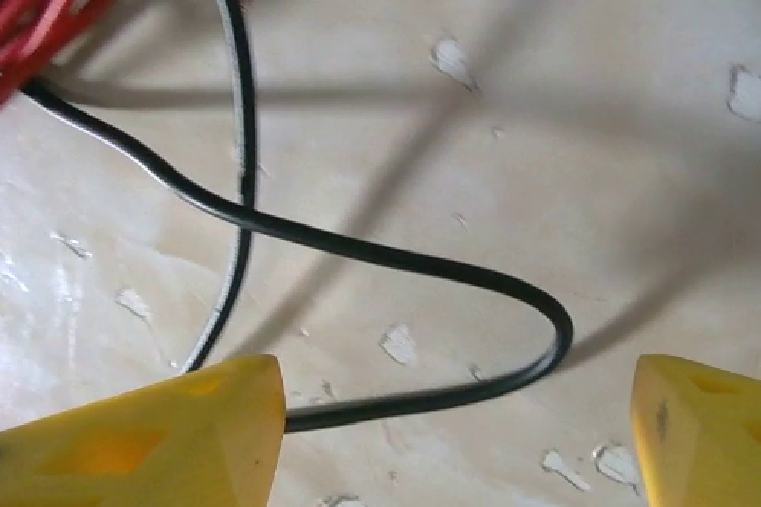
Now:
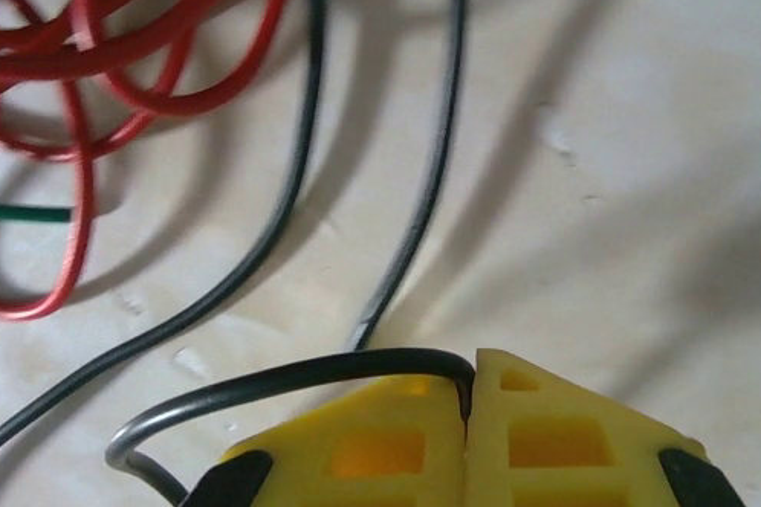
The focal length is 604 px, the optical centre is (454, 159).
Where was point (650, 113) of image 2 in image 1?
[550, 44]
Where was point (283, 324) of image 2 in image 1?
[215, 263]
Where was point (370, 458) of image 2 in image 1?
on the gripper
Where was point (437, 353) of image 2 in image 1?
on the gripper
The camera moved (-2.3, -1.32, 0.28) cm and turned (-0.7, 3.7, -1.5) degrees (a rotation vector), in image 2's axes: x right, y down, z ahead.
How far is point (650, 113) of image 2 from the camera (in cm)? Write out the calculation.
Same point in image 1: (550, 44)
Lens distortion: small
With the camera's turn undone = (550, 44) rotated by (0.7, -3.7, 1.5) degrees = (514, 39)
Disparity in x = 514 − 650 = -136 px
Pixels from centre = 514 − 454 = 60 px
Depth = (focal length × move right − pixels from centre × move ahead) ÷ disparity = (604 × (-2.3) − 60 × 0.28) ÷ (-136) = (-1389.2 − 16.8) ÷ (-136) = -1406 ÷ (-136) = 10.3 cm
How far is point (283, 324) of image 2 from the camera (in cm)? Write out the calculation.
Same point in image 1: (215, 263)
Lens distortion: small
With the camera's turn undone = (215, 263) rotated by (0.7, -3.7, 1.5) degrees = (167, 251)
Disparity in x = 167 − 283 = -116 px
Pixels from centre = 167 − 454 = -287 px
Depth = (focal length × move right − pixels from centre × move ahead) ÷ disparity = (604 × (-2.3) − (-287) × 0.28) ÷ (-116) = (-1389.2 − (-80.36)) ÷ (-116) = -1308.84 ÷ (-116) = 11.3 cm
